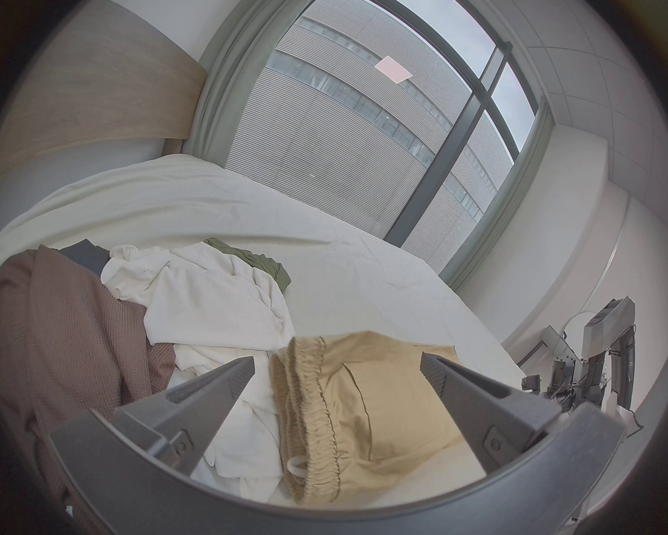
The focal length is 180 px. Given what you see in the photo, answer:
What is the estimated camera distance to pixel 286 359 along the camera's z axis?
0.147 meters

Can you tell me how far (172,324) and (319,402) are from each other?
0.153 meters

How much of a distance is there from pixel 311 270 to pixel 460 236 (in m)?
1.796

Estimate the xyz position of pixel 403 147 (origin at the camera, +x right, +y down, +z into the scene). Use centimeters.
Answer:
(50.3, -87.0, 110.3)

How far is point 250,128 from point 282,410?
1245 millimetres

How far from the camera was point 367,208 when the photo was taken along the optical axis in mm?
1303

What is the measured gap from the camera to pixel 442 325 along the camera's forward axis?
54.7 cm

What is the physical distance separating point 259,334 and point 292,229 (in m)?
0.430

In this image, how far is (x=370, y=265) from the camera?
2.166 ft

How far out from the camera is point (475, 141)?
106.5 centimetres

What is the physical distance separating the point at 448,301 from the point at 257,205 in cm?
99.7

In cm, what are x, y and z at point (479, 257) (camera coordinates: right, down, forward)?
(151.6, -10.8, 154.6)

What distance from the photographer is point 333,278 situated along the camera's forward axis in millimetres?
447

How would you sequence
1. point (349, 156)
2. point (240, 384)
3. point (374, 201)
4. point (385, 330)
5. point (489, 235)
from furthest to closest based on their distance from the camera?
point (489, 235)
point (374, 201)
point (349, 156)
point (385, 330)
point (240, 384)

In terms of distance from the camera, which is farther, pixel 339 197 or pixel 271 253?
pixel 339 197

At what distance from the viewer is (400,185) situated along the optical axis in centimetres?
126.7

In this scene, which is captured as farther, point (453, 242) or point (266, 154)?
point (453, 242)

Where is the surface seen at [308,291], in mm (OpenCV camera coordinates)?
(-50, 47, 352)

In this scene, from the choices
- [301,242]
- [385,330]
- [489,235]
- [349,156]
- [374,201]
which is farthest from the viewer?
[489,235]

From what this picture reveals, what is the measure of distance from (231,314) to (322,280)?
252mm

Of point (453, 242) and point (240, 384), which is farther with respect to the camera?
point (453, 242)

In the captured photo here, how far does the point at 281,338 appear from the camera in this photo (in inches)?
8.04

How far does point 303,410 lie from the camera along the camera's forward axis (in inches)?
4.63
